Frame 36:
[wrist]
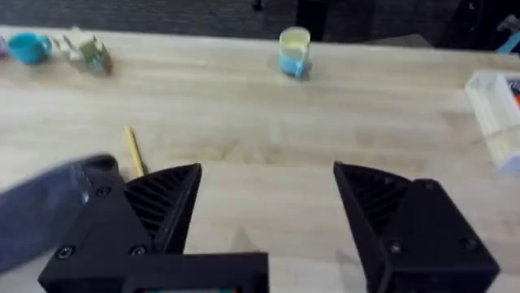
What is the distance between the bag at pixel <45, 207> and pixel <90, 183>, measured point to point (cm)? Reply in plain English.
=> roughly 5.3 cm
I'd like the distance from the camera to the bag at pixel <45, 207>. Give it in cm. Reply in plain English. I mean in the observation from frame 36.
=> It's about 34.9 cm away.
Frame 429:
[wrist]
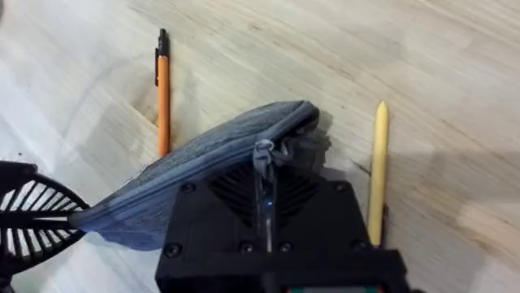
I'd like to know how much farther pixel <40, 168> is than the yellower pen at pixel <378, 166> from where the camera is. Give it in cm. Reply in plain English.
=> Pixel <40, 168> is 14.6 cm farther back.
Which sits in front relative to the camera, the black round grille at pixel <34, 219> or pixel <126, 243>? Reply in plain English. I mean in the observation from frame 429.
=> Should be the black round grille at pixel <34, 219>.
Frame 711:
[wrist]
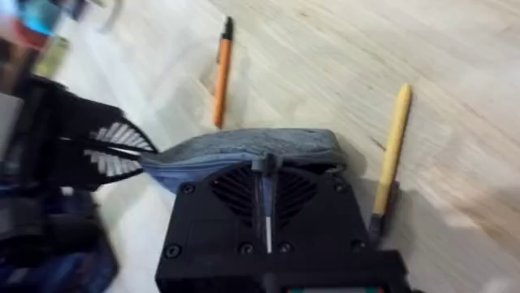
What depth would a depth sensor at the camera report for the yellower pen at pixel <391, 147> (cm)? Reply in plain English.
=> 25.3 cm or so.
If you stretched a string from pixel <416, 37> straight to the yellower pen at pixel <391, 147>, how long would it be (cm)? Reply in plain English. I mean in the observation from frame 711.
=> I get 10.1 cm.
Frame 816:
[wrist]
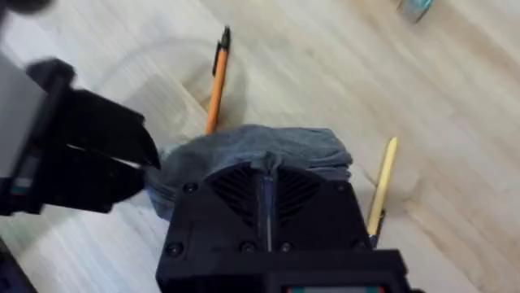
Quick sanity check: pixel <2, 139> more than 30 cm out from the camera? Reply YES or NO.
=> NO
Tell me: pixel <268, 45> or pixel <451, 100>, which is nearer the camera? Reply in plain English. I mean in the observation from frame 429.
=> That would be pixel <451, 100>.
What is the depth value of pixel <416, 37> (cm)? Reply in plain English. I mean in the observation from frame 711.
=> Roughly 26.2 cm.
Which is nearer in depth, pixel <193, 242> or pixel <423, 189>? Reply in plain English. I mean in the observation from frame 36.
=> It looks like pixel <423, 189> is nearer.
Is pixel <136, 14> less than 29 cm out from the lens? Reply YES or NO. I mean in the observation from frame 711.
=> NO
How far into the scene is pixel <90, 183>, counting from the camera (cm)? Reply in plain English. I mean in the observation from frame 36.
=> I'd say 36.9 cm.
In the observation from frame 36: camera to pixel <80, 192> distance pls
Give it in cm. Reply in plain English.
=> Pixel <80, 192> sits about 36.5 cm away.
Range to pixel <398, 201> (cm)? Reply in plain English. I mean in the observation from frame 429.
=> 23.7 cm or so.
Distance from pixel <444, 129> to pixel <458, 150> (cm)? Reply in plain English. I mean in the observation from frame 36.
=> My estimate is 4.5 cm.
